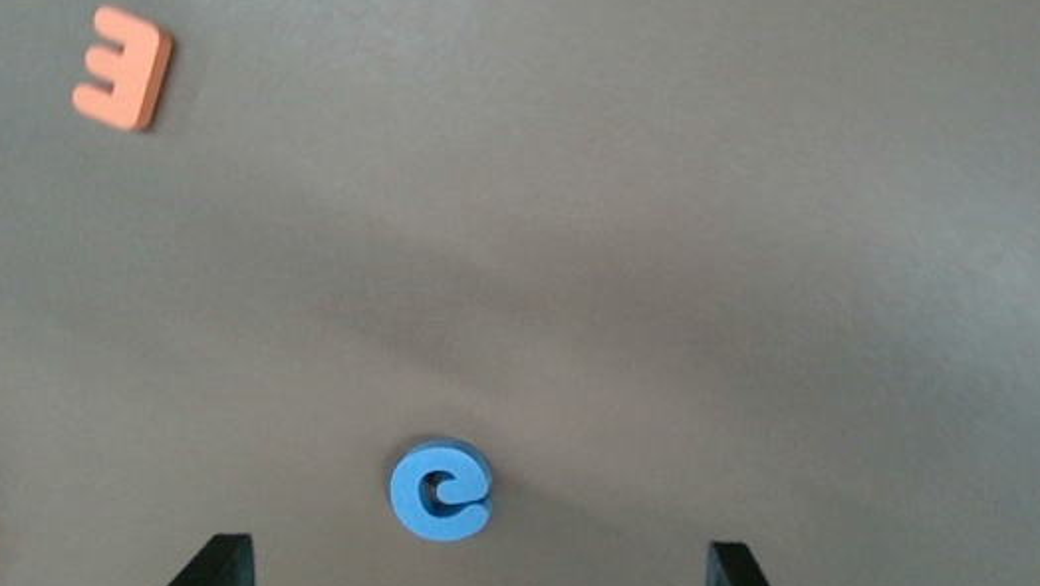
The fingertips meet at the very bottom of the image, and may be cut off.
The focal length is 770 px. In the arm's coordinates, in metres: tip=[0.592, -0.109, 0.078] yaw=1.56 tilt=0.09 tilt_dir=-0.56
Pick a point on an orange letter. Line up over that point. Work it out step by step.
Orange letter: at (133, 70)
Where the gripper would land: (510, 439)
Error right in the image ≈ -0.106 m
Error up in the image ≈ 0.117 m
Image right, in the arm's axes = (cos(yaw), sin(yaw)) = (cos(1.56), sin(1.56)) = (0.011, 1.000)
Image up, in the arm's axes = (-sin(yaw), cos(yaw)) = (-1.000, 0.011)
Move = error right · image right + error up · image up = -0.106 · (0.011, 1.000) + 0.117 · (-1.000, 0.011) = (-0.118, -0.105) m
Target = tip + move = (0.592, -0.109) + (-0.118, -0.105) = (0.474, -0.214) m
Length of the move = √((-0.118)² + (-0.105)²) = 0.158 m
Lined up to begin with (within 0.02 m)? 0.158 ≥ 0.02, so no
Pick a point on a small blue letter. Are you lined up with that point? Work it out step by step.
Small blue letter: at (441, 481)
Where the gripper would land: (510, 439)
Error right in the image ≈ -0.022 m
Error up in the image ≈ -0.012 m
Image right, in the arm's axes = (cos(yaw), sin(yaw)) = (cos(1.56), sin(1.56)) = (0.011, 1.000)
Image up, in the arm's axes = (-sin(yaw), cos(yaw)) = (-1.000, 0.011)
Move = error right · image right + error up · image up = -0.022 · (0.011, 1.000) + (-0.012) · (-1.000, 0.011) = (0.012, -0.022) m
Target = tip + move = (0.592, -0.109) + (0.012, -0.022) = (0.604, -0.131) m
Length of the move = √(0.012² + (-0.022)²) = 0.025 m
Lined up (within 0.02 m)? 0.025 ≥ 0.02, so no
